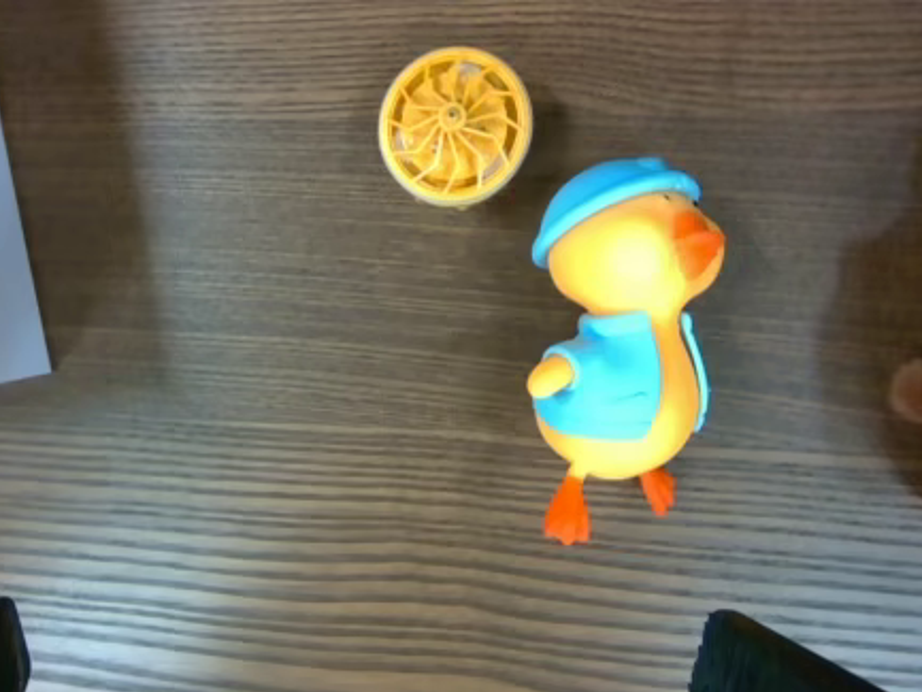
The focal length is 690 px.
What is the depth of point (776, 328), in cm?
24.8
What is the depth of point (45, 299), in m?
0.29
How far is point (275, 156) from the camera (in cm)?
26.7
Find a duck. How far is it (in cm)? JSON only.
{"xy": [627, 248], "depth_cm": 20.6}
